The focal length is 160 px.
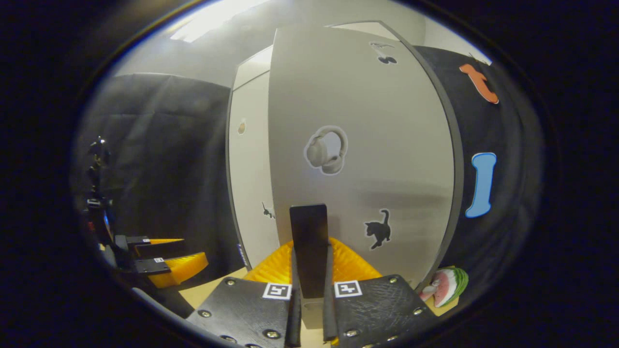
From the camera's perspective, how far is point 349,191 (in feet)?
0.538

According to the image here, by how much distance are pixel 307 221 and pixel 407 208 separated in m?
0.108

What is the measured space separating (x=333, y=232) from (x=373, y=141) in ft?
0.404

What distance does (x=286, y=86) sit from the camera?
0.175 m

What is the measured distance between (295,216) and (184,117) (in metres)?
0.762

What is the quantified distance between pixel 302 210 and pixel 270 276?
0.219 feet

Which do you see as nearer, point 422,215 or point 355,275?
point 355,275

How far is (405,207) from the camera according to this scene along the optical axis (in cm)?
14.3

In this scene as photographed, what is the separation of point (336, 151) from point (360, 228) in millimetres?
102

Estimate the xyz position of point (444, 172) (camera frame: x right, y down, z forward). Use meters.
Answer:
(0.141, -0.006, 0.119)

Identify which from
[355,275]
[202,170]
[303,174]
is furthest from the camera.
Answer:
[202,170]

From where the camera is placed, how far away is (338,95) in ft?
0.517

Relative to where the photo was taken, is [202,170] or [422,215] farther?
[202,170]

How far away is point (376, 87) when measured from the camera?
0.141 metres

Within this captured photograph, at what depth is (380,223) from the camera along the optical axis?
0.505 ft

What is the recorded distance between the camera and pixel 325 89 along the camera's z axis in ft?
0.529

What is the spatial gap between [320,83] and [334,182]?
141 mm

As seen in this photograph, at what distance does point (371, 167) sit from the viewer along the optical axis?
155 millimetres

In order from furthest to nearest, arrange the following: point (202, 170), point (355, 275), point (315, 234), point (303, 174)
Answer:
point (202, 170)
point (303, 174)
point (315, 234)
point (355, 275)

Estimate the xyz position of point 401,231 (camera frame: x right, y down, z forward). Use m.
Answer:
(0.103, 0.069, 0.145)

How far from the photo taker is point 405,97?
0.422ft

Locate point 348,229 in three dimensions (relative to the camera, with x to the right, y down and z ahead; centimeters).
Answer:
(4.3, 6.7, 16.4)
